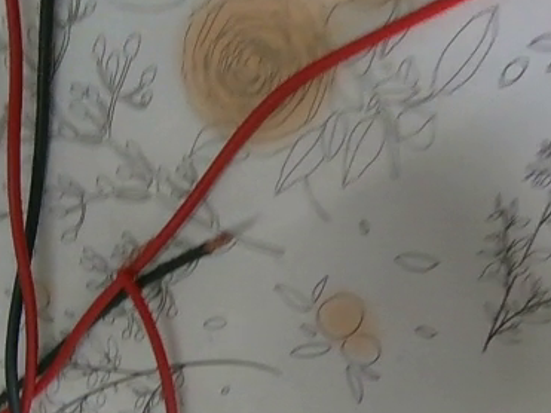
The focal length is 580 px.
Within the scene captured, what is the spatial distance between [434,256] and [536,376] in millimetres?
37

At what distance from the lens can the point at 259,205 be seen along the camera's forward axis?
14.8cm

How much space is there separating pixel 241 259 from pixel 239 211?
1.3cm

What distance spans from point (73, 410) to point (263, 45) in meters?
0.124

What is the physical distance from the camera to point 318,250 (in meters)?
0.144

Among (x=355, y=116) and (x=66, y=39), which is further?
(x=66, y=39)

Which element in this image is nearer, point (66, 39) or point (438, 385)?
point (438, 385)

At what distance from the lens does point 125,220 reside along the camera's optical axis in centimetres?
16.3

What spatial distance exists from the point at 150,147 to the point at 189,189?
15mm

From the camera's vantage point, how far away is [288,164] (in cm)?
14.3

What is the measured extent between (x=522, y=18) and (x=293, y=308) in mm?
86

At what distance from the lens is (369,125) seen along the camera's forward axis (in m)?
0.135

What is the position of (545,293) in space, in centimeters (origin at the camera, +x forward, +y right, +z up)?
(12.6, 6.2, -2.0)

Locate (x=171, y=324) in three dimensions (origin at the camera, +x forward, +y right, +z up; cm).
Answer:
(16.3, -2.9, -3.3)

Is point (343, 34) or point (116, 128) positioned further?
point (116, 128)

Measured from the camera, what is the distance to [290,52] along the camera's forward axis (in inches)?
5.48

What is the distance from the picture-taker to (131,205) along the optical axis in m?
0.161

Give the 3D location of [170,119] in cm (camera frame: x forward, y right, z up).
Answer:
(15.3, -2.7, 2.2)

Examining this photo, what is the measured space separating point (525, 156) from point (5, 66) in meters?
0.139

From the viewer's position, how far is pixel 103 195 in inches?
6.46

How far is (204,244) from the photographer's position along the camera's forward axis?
15.3cm
